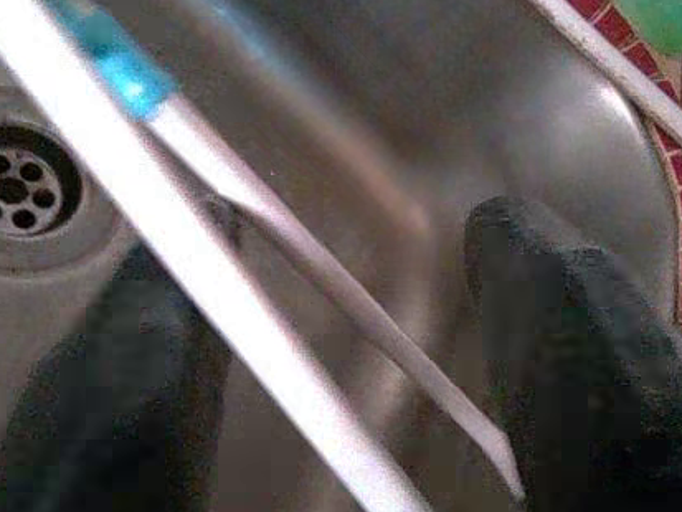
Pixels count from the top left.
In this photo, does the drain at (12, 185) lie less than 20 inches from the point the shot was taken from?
yes
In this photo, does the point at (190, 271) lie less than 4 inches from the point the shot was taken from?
yes
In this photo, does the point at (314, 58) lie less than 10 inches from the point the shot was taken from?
no
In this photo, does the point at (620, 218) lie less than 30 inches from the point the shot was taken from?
yes
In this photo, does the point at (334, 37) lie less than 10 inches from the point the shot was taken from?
no
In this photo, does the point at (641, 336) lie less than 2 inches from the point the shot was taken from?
no
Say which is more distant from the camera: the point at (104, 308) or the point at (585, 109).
the point at (585, 109)
